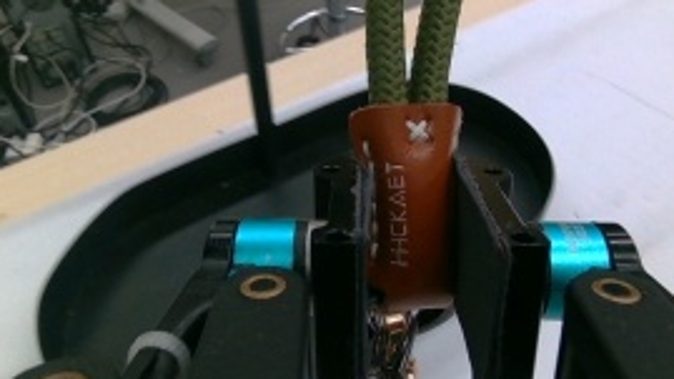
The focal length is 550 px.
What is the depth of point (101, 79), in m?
1.62
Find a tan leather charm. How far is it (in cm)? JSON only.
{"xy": [404, 134], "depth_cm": 8.8}
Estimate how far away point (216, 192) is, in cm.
34.8
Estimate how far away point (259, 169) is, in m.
0.36
